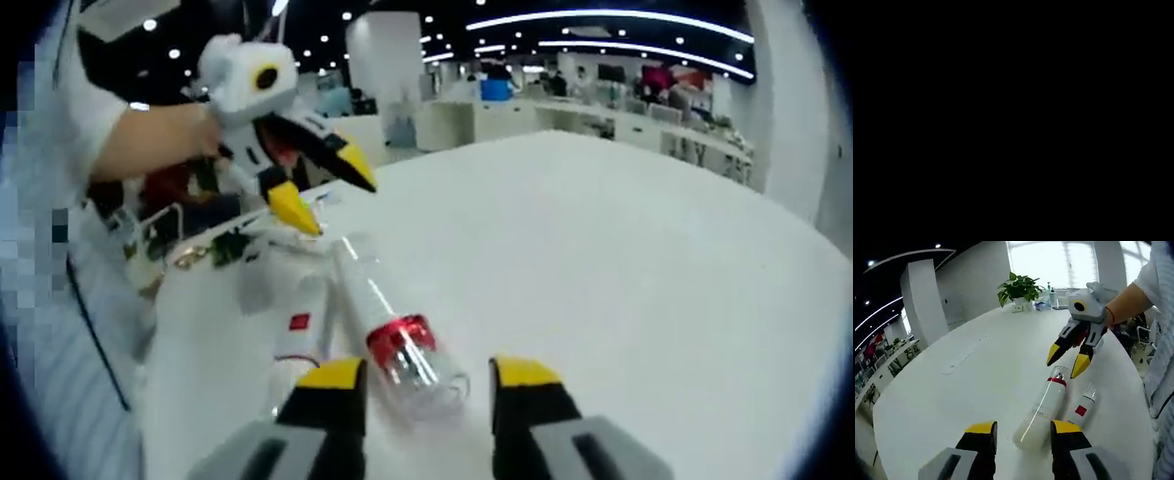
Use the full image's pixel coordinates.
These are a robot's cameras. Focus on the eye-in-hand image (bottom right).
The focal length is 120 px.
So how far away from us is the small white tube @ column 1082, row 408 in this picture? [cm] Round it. ~15 centimeters
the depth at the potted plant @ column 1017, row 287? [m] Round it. ~0.89 meters
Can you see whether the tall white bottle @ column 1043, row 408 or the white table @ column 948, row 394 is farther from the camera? The white table
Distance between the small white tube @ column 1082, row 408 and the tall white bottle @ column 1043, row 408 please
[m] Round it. ~0.06 meters
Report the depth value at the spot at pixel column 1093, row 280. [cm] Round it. ~153 centimeters
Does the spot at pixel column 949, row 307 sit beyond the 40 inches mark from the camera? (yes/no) Yes
